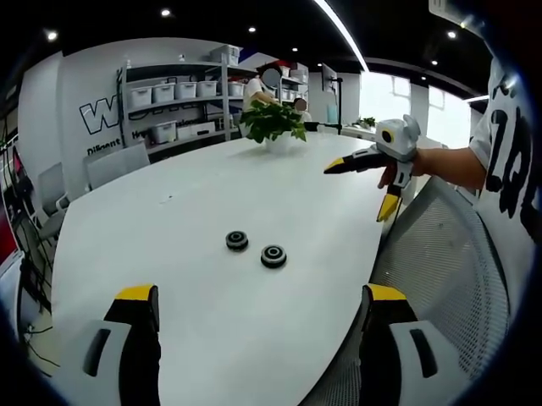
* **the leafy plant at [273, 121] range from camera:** 84.5 centimeters
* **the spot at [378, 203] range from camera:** 47.9 centimeters
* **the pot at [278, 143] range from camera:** 92.7 centimeters
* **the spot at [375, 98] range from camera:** 397.3 centimeters
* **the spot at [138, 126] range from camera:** 190.0 centimeters
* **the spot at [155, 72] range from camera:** 151.3 centimeters
